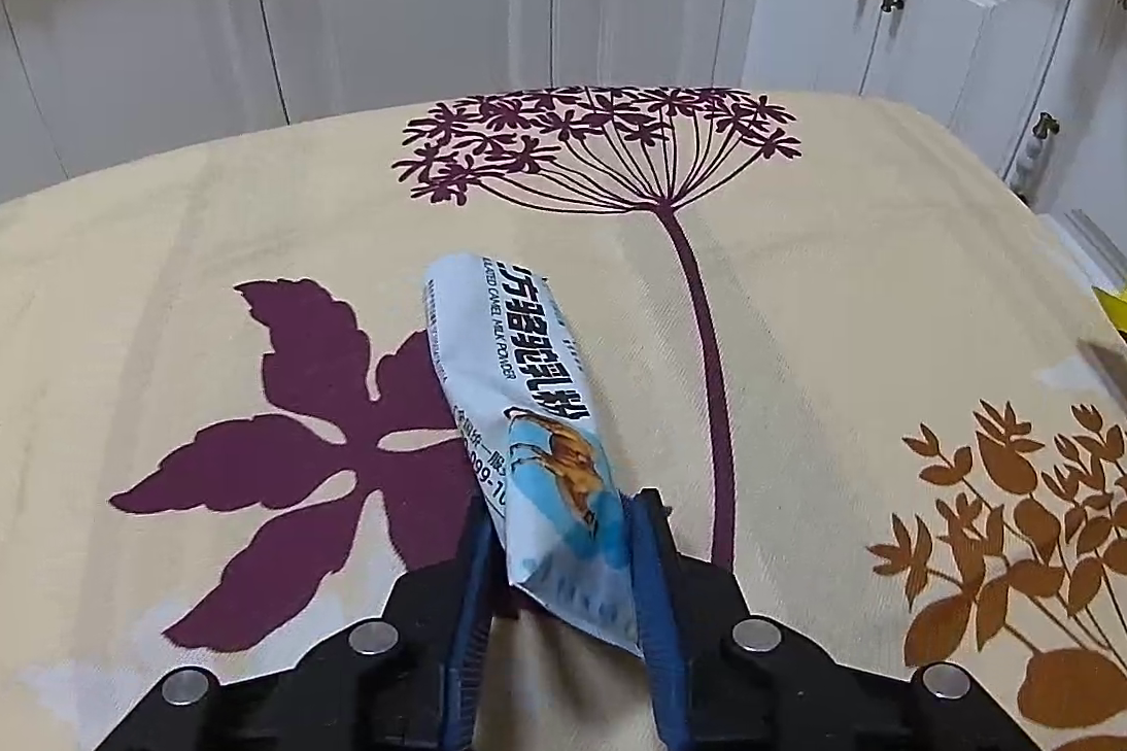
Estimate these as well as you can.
Not the length, the width: how wide is the blue-white snack wrapper at x=500, y=341? Reply in plain English.
The width of the blue-white snack wrapper at x=500, y=341 is 1.0 inches.

what depth is the blue-white snack wrapper at x=500, y=341 at
Reply in plain English.
The range from the camera to the blue-white snack wrapper at x=500, y=341 is 5.1 inches.

